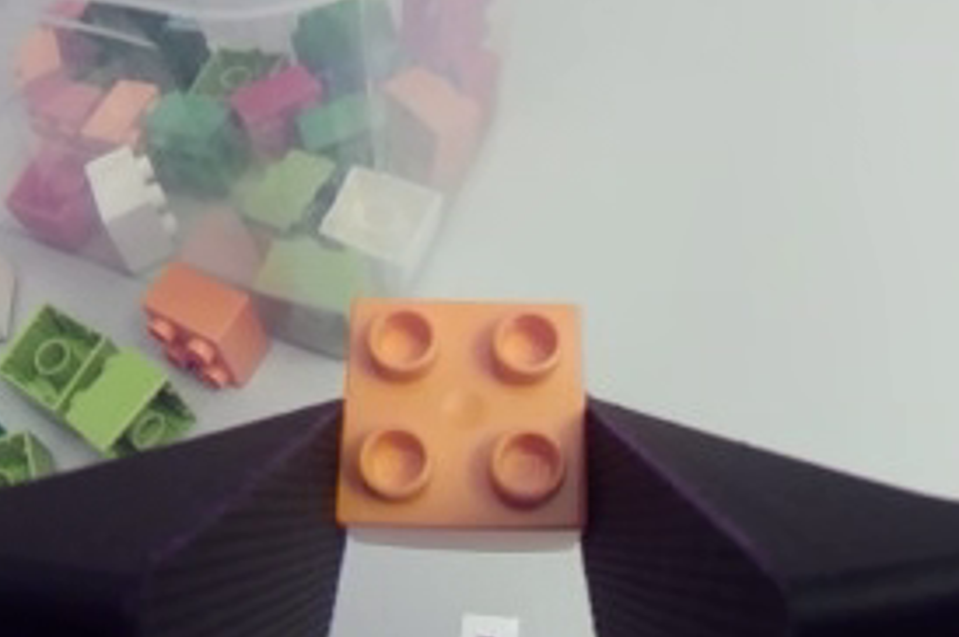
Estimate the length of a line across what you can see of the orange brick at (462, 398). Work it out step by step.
Physical size ≈ 2.8 cm
Edge pixels: (462, 302), (462, 530)
Size in pixels = 530 − 302 = 228 px
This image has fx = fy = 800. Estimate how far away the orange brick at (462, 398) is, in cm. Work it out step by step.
Distance from the camera = focal length × physical size ÷ size in pixels = 800 × 2.8 ÷ 228 = 9.8 cm
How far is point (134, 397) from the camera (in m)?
0.21
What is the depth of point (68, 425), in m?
0.22
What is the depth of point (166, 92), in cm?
16.4
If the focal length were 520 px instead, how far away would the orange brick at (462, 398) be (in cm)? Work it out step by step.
Distance from the camera = focal length × physical size ÷ size in pixels = 520 × 2.8 ÷ 228 = 6.4 cm
